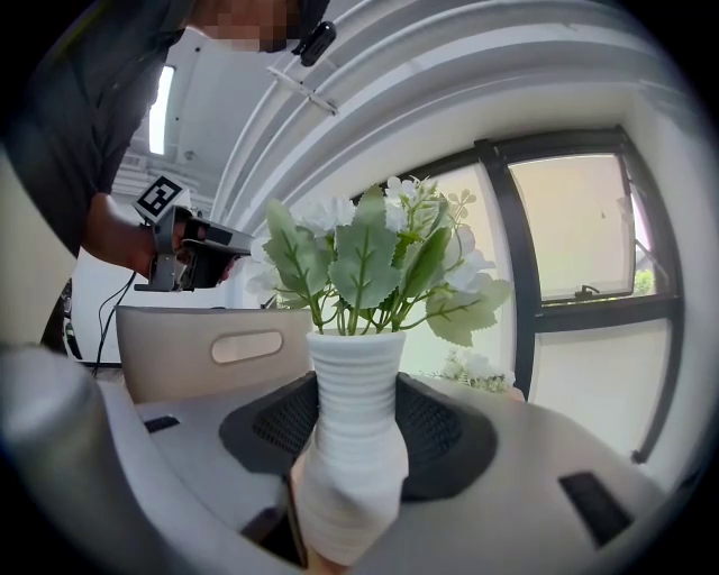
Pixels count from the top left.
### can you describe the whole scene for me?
a white vase with white flowers and green leaves is right in front of the camera, over a pale grey surface with black parts around it. behind it there's a light-coloured panel with an oval slot and a black-framed window on the right. on the left, a person in dark clothes is holding a device with a black and white square marker on it.

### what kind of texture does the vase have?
it has horizontal ridges running around it.

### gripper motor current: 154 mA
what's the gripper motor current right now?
the gripper motor current is 154 mA.

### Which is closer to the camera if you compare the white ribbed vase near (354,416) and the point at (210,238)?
The white ribbed vase near (354,416).

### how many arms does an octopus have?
an octopus has eight arms.

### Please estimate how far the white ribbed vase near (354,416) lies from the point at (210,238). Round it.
25 centimetres.

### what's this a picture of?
it's a fisheye view of a white vase of flowers in a bright room, with someone in dark clothes holding a device nearby.

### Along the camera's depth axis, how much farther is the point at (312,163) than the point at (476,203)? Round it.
32 centimetres.

